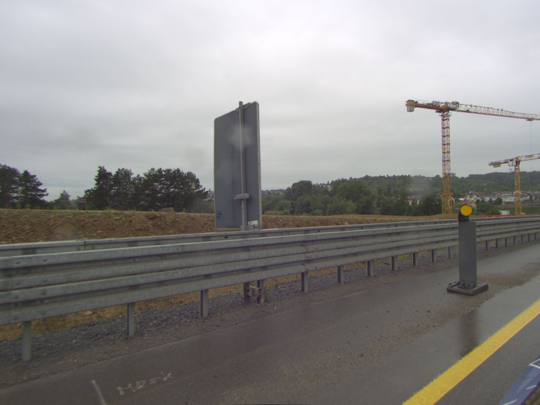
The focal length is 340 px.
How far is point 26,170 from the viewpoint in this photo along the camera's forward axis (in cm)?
7922

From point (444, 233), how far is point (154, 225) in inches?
372

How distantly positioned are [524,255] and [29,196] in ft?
309

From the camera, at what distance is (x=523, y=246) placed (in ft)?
40.0

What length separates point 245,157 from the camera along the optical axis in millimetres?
5590

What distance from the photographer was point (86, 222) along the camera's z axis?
10.8 m

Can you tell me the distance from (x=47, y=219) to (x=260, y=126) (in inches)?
338

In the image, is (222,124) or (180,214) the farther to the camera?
(180,214)

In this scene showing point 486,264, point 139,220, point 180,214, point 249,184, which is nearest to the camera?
point 249,184

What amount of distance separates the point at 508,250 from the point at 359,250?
7.48m

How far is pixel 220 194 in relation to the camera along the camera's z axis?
6133 mm

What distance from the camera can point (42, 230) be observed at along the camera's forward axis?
994 centimetres

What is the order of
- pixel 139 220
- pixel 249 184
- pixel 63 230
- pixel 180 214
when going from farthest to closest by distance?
1. pixel 180 214
2. pixel 139 220
3. pixel 63 230
4. pixel 249 184

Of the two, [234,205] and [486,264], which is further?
[486,264]

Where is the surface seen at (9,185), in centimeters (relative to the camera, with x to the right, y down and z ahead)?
(-6036, -379, 7801)

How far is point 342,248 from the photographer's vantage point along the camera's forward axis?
20.8 ft

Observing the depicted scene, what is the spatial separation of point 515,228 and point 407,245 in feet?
25.2

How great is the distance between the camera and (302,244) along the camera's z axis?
18.7 ft

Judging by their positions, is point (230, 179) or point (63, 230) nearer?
point (230, 179)

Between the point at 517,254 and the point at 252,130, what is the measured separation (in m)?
9.46

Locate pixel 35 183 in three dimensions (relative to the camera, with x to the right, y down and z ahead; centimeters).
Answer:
(-5570, -432, 7986)

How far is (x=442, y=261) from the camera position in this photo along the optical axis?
9013 mm

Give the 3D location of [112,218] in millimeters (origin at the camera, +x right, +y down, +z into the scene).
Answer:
(-5316, 504, 11305)
